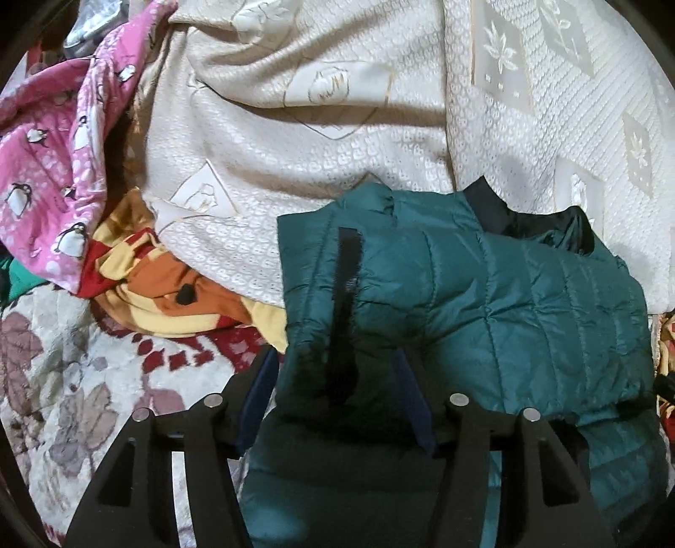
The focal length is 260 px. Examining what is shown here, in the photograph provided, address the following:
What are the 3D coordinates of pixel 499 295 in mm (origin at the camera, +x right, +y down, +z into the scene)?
(112, 9, 154)

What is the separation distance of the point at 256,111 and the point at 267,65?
6.3cm

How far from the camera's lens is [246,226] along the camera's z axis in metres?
0.250

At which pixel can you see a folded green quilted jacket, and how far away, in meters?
(484, 303), 0.153 meters

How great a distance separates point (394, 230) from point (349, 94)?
0.176 meters

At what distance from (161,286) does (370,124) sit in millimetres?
295

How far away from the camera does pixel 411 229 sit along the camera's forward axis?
17.0 cm

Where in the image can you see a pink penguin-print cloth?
[50, 185]

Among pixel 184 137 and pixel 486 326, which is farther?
pixel 184 137

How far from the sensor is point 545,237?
20.4cm

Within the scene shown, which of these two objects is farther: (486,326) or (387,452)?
(486,326)

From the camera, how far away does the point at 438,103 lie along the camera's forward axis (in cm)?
21.7

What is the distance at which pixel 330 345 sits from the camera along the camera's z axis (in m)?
0.146

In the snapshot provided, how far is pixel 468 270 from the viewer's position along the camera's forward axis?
15.6 cm

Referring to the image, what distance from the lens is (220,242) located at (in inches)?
9.72

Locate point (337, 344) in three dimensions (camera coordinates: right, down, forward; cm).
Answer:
(0.0, 3.5, 14.4)

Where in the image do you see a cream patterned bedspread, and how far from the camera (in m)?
(321, 138), 0.260 m

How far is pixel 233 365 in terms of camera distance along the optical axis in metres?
0.207

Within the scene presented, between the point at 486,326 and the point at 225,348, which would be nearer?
the point at 486,326

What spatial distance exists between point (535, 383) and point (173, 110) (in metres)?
0.520
